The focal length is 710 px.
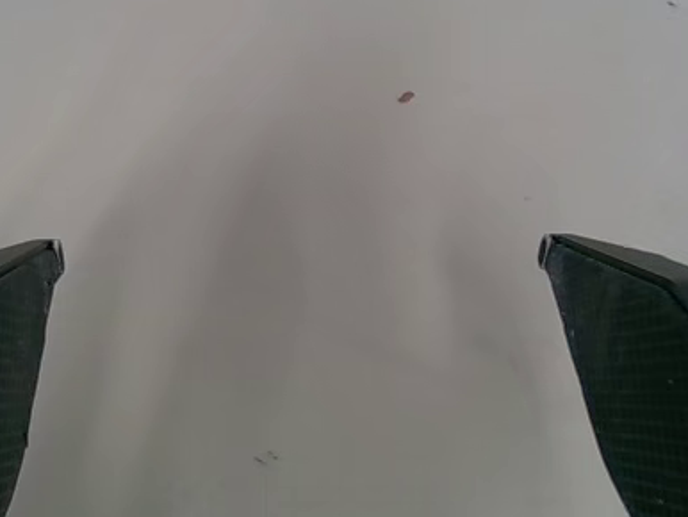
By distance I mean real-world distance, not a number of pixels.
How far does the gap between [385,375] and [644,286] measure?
64 mm

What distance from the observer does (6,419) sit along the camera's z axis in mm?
78

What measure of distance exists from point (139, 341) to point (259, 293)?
26 mm

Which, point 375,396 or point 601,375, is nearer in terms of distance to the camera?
point 601,375

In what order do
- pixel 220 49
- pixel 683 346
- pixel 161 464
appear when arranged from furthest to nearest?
pixel 220 49
pixel 161 464
pixel 683 346

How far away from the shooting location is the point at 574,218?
16.9 cm

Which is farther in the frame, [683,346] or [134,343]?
[134,343]

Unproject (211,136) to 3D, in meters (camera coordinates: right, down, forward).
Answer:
(-0.033, -0.031, 0.173)

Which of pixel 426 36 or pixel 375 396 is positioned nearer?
pixel 375 396

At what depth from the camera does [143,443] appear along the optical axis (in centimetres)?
12.1

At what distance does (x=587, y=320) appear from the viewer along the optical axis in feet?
0.312

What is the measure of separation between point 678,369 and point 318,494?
0.215 feet

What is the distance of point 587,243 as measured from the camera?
98 millimetres

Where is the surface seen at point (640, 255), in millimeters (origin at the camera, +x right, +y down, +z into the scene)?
(36, 0, 90)

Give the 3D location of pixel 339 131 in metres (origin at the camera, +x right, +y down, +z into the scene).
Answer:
(-0.001, -0.033, 0.181)

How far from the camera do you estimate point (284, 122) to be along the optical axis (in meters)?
0.180

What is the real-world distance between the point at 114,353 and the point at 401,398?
0.055m

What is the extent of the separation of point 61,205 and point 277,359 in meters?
0.061

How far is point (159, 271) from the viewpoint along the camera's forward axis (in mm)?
145

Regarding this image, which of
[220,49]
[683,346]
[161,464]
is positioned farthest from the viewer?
[220,49]

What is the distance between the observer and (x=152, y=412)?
0.411 feet

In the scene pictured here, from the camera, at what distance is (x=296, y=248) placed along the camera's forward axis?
154 millimetres

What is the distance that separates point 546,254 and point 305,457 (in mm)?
54
